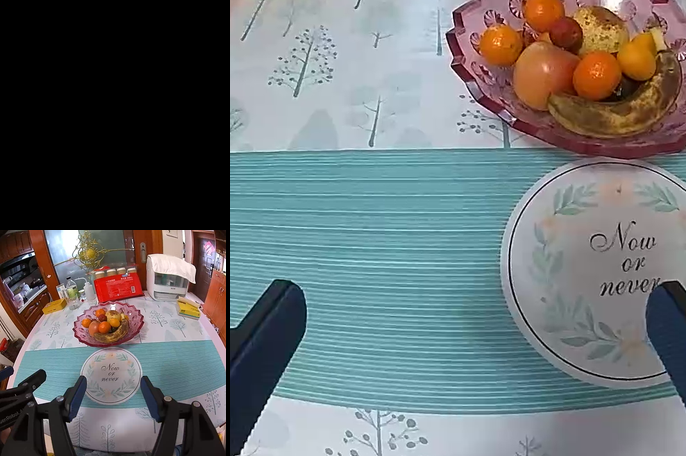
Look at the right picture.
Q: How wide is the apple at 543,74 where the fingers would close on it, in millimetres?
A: Approximately 55 mm.
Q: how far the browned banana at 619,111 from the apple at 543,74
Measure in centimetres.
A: 7.6 cm
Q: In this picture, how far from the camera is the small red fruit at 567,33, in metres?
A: Around 0.395 m.
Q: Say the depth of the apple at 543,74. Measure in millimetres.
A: Approximately 371 mm.
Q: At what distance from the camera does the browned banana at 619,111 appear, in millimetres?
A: Looks like 353 mm.
